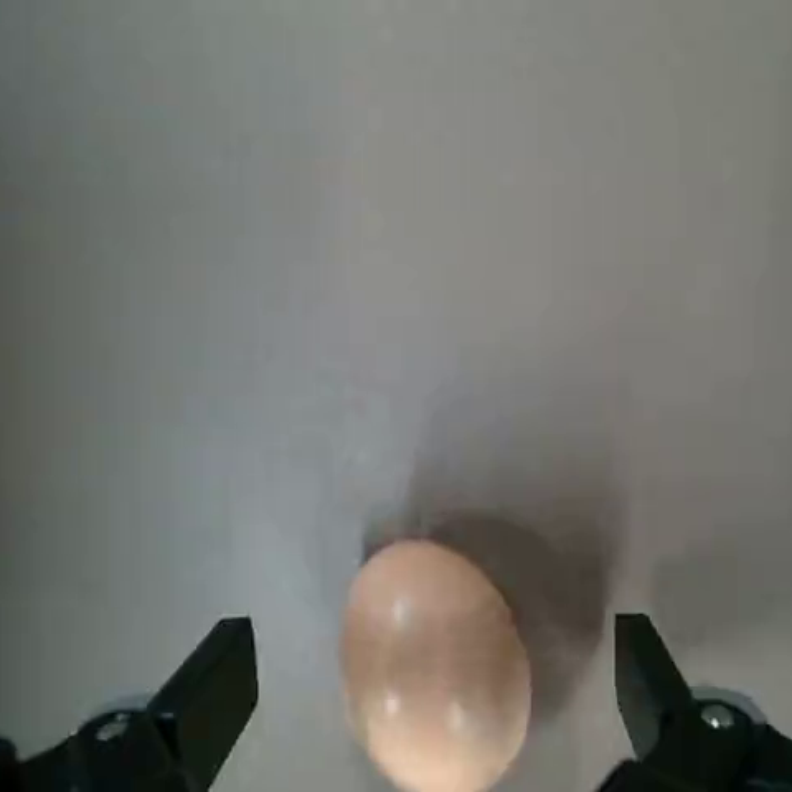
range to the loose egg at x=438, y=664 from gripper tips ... 2.1 cm.
